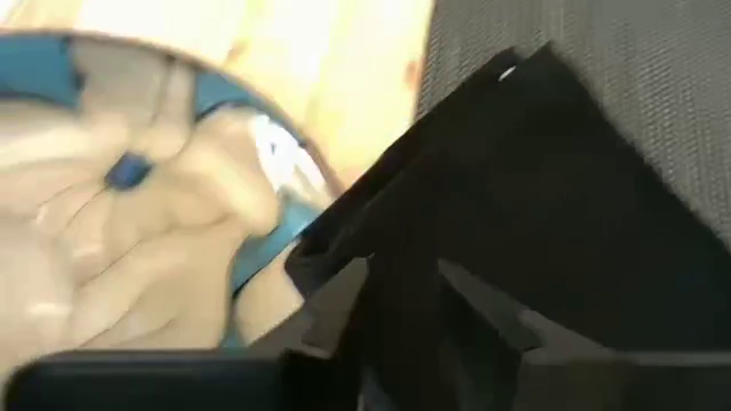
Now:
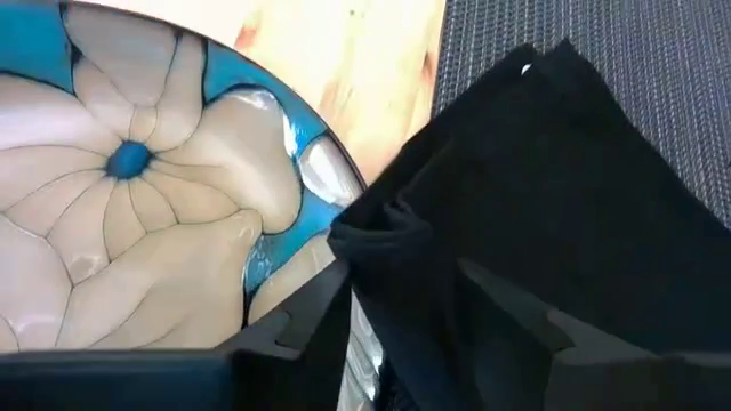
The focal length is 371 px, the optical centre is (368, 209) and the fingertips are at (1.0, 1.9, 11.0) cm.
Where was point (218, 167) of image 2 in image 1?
[207, 178]
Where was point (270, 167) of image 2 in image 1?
[254, 177]
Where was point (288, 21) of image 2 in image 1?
[275, 37]
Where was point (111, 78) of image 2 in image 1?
[109, 98]
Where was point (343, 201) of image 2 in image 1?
[320, 206]
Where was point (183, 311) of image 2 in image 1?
[177, 306]
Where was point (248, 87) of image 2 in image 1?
[234, 104]
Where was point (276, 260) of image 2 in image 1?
[261, 259]
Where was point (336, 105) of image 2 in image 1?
[319, 115]
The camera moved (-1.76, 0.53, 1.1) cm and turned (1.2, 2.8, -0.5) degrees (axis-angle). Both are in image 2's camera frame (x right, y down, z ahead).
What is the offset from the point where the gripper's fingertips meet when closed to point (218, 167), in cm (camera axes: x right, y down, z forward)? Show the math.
Same point in image 1: (207, 178)
Lens distortion: small
Corrected for the turn = (207, 178) rotated by (-1.2, -2.8, 0.5) degrees = (186, 184)
Shift in x = 186 - 218 = -32 px
Pixels from centre = 186 - 368 = -182 px
Depth = (focal length × move right - pixels from centre × move ahead) / shift = (371 × (-1.76) - (-182) × 1.1) / (-32) = (-652.96 - (-200.2)) / (-32) = -452.76 / (-32) = 14.1 cm
Right of the camera = (x - centre x) × depth / focal length = (218 - 368) × 14.1 / 371 = -5.7 cm
Down from the camera = (y - centre y) × depth / focal length = (167 - 209) × 14.1 / 371 = -1.6 cm
Offset = (right, down, depth) - fingertips = (-5.7, -1.6, 14.1) - (1.0, 1.9, 11.0) = (-6.7, -3.5, 3.1) cm
If I closed now, would that point be between the fingertips? no
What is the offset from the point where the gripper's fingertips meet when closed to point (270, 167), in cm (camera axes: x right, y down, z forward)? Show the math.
Same point in image 1: (254, 177)
Lens distortion: small
Corrected for the turn = (254, 177) rotated by (-1.2, -2.8, 0.5) degrees = (234, 183)
Shift in x = 234 - 270 = -36 px
Pixels from centre = 234 - 368 = -134 px
Depth = (focal length × move right - pixels from centre × move ahead) / shift = (371 × (-1.76) - (-134) × 1.1) / (-36) = (-652.96 - (-147.4)) / (-36) = -505.56 / (-36) = 14.0 cm
Right of the camera = (x - centre x) × depth / focal length = (270 - 368) × 14.0 / 371 = -3.7 cm
Down from the camera = (y - centre y) × depth / focal length = (167 - 209) × 14.0 / 371 = -1.6 cm
Offset = (right, down, depth) - fingertips = (-3.7, -1.6, 14.0) - (1.0, 1.9, 11.0) = (-4.7, -3.5, 3.0) cm
If I closed now, would that point be between the fingertips? no
